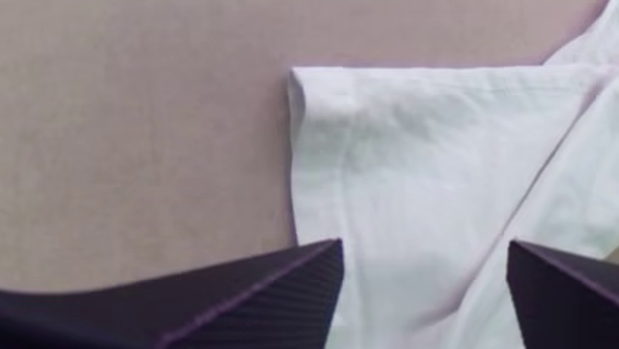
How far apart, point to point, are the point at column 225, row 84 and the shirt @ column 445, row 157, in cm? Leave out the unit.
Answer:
10
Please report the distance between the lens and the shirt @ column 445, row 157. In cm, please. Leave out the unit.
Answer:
22
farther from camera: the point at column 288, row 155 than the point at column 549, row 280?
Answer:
Yes
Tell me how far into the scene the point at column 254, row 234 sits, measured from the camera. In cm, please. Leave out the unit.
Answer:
20
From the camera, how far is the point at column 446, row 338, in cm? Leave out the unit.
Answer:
23
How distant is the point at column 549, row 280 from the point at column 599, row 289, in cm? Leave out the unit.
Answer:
2
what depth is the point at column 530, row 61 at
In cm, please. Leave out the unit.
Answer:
24
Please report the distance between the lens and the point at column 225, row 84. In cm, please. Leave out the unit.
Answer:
19
